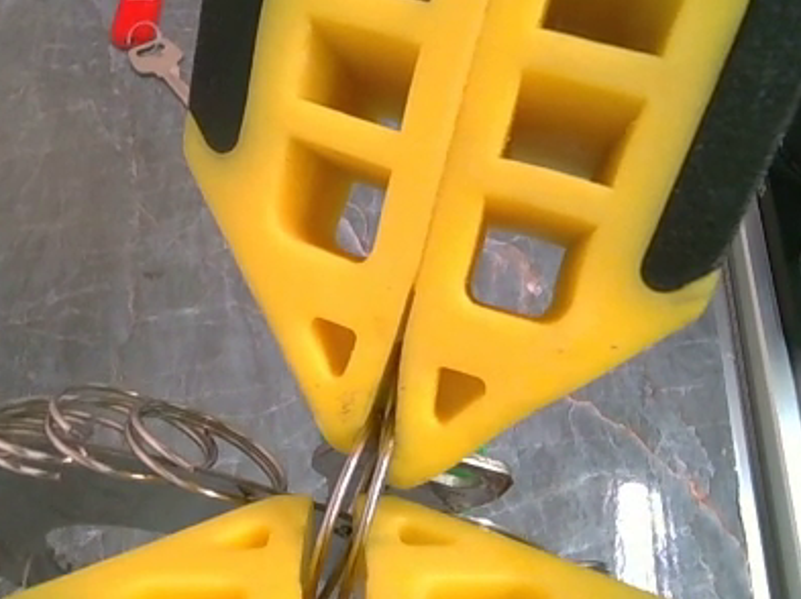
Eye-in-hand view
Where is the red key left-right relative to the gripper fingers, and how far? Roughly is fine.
left: 102 mm
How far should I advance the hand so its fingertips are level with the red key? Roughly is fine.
346 mm
